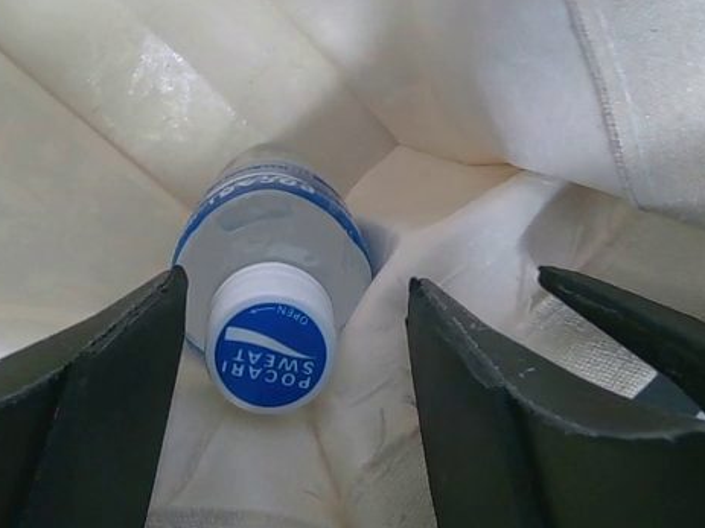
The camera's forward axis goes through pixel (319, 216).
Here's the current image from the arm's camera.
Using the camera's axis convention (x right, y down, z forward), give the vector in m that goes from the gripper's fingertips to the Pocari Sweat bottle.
(-0.007, -0.008, 0.016)
